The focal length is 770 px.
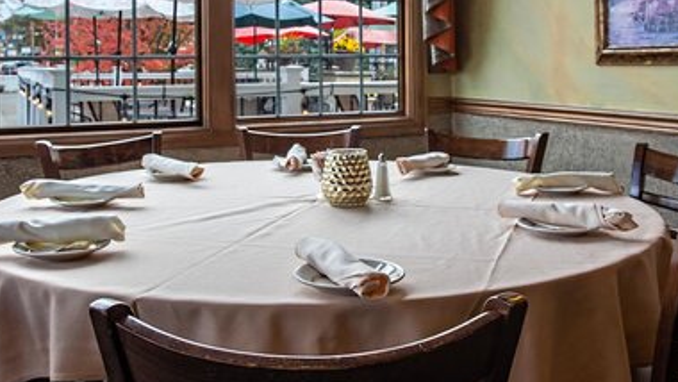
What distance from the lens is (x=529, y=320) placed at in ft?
4.19

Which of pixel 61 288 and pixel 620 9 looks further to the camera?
pixel 620 9

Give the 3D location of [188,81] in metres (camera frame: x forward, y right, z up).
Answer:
(3.71, -0.73, 0.54)

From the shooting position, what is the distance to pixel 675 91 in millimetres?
2996

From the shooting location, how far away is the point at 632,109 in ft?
10.5

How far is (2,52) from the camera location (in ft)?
10.9

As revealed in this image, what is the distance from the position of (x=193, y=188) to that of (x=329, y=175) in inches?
18.5

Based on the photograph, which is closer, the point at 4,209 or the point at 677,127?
the point at 4,209

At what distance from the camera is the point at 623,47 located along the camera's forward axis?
318cm

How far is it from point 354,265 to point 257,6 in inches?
111

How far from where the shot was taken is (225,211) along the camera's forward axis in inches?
74.7

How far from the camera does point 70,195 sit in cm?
196

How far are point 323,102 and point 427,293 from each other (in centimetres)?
290

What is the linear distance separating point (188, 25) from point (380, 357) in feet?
10.1

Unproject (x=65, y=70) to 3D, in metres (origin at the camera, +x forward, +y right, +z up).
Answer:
(3.46, -1.24, 0.55)

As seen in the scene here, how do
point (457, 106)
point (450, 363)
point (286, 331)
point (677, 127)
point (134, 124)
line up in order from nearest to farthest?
point (450, 363) < point (286, 331) < point (677, 127) < point (134, 124) < point (457, 106)

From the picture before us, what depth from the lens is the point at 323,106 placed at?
408 cm

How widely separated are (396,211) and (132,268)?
726mm

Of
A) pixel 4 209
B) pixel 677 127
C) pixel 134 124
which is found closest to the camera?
pixel 4 209

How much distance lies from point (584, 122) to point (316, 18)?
1.46 m

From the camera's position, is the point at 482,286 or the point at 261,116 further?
the point at 261,116

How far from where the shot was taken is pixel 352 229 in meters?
1.73

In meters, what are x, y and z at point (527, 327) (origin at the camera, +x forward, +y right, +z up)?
(1.27, 0.30, -0.21)
